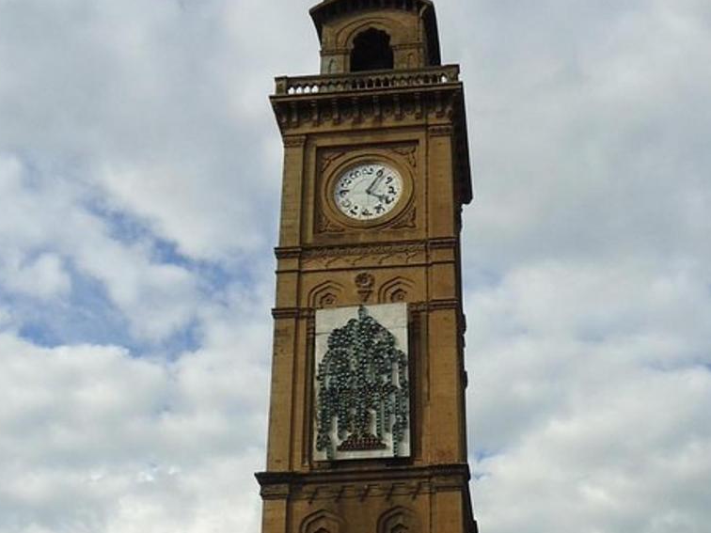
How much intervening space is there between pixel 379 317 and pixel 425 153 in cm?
678

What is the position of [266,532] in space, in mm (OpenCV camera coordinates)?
(-2620, 7856, 38829)

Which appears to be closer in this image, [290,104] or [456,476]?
[456,476]

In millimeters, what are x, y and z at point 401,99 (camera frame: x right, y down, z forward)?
(1598, -5858, 45971)

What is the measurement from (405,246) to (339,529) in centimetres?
990

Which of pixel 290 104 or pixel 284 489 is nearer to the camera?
pixel 284 489

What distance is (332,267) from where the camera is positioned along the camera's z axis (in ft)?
142

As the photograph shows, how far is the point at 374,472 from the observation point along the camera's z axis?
3926 centimetres

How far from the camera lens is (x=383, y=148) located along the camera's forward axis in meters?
45.8

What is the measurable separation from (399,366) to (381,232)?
17.4 ft

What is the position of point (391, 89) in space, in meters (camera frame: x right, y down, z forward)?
(1.27, -6.18, 45.96)

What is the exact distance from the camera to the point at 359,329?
41536 millimetres

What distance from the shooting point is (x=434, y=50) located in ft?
168

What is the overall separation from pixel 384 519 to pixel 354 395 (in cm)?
404

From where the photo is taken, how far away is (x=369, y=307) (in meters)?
41.9

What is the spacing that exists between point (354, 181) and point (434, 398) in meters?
8.95

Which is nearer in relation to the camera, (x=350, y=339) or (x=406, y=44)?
(x=350, y=339)

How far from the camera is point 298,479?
39485mm

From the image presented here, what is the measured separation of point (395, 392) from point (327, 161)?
9735 millimetres

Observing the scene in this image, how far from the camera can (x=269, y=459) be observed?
40.0 meters

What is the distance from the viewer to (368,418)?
40.0 metres
